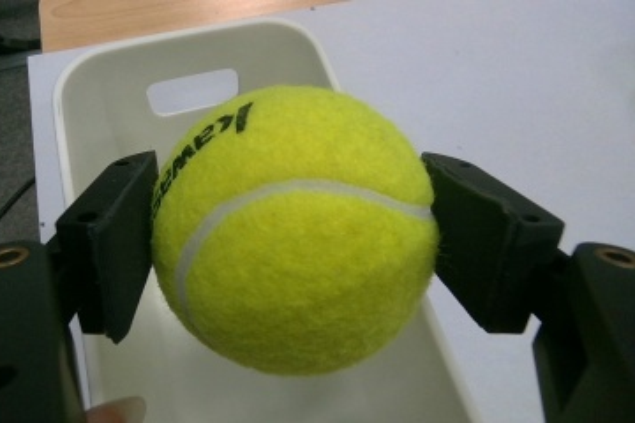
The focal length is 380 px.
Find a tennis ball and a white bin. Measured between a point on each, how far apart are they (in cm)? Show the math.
Tennis ball: pixel (295, 238), depth ≈ 7.4 cm
White bin: pixel (404, 386), depth ≈ 12.9 cm
Offset in the image plane ≈ 6.8 cm
Depth offset = 12.9 − 7.4 = 5.5 cm
Straight-line distance = √(offset in the image plane² + depth offset²) = √(6.8² + 5.5²) = 8.7 cm
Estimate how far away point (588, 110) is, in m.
0.256
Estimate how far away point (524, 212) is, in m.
0.076
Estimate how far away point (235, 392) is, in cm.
18.2
